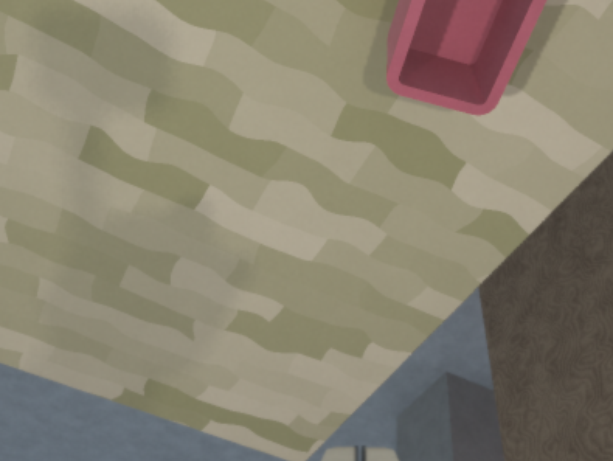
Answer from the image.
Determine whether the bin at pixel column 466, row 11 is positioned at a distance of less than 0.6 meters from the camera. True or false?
True
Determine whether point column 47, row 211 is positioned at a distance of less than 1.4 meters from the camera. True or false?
True
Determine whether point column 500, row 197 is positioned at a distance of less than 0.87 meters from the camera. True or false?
True
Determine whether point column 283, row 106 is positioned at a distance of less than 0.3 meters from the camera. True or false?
False
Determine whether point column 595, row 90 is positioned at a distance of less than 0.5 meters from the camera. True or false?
True
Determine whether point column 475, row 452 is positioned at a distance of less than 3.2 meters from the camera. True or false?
True
